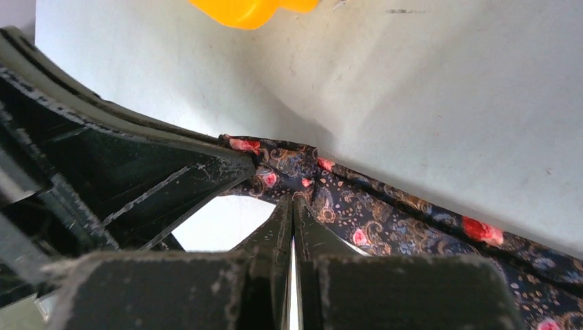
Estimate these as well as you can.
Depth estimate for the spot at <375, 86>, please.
About 6.0 in.
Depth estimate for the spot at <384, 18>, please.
About 5.6 in.
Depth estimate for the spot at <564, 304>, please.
About 4.7 in.
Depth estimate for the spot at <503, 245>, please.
About 5.1 in.
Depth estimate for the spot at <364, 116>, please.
About 6.3 in.
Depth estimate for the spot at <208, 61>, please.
About 8.4 in.
